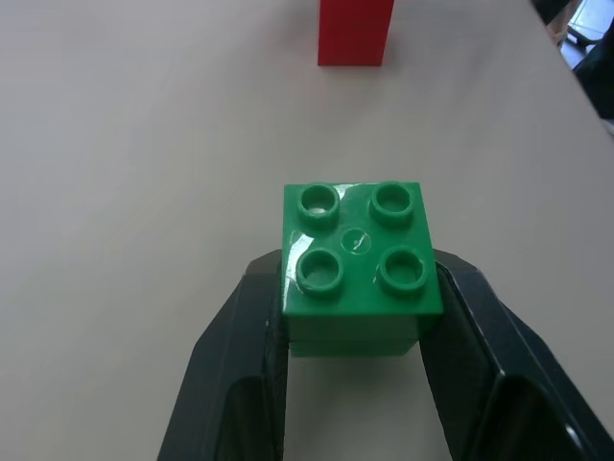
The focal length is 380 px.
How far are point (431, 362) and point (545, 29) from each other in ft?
0.777

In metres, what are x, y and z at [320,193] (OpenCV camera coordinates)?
(0.003, -0.009, 0.087)

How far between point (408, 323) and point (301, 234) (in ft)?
0.094

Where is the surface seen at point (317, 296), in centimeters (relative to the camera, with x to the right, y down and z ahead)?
(0.2, 1.2, 7.3)

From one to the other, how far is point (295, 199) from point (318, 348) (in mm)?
36

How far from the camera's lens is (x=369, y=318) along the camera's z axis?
0.242ft

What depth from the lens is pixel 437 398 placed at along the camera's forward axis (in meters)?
0.078

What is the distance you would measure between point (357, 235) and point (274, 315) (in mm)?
25

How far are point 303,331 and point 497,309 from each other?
3.8 cm

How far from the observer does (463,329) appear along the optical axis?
6.5 centimetres

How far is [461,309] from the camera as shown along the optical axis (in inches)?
2.69

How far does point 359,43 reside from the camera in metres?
0.189

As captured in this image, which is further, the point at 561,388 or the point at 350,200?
the point at 350,200

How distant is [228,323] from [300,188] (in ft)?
0.113

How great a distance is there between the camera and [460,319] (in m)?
0.067

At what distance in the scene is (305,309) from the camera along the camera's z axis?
0.073 meters

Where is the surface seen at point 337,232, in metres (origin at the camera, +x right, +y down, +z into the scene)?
(0.007, 0.000, 0.082)

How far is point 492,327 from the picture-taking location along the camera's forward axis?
6.3 centimetres

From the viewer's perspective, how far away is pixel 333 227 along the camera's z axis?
3.27 inches
